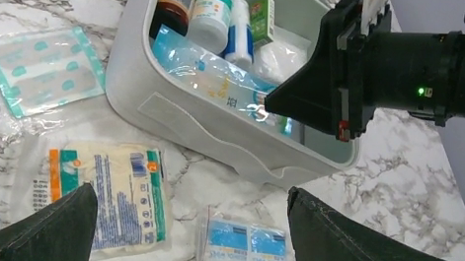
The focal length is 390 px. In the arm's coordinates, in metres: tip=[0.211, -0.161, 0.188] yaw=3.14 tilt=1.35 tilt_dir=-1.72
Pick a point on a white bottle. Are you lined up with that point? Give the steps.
White bottle: at (207, 32)
Where the gripper would land, going straight down: (65, 259)
Error right in the image ≈ 0.093 m
Error up in the image ≈ 0.222 m
Image right, in the arm's axes = (cos(yaw), sin(yaw)) = (cos(3.14), sin(3.14)) = (-1.000, 0.002)
Image up, in the arm's axes = (-sin(yaw), cos(yaw)) = (-0.002, -1.000)
Move = error right * image right + error up * image up = 0.093 * (-1.000, 0.002) + 0.222 * (-0.002, -1.000) = (-0.093, -0.222) m
Goal = tip + move = (0.211, -0.161) + (-0.093, -0.222) = (0.118, -0.383) m
Distance to move = sqrt((-0.093)^2 + (-0.222)^2) = 0.241 m
Lined up (within 0.02 m)? 0.241 >= 0.02, so no
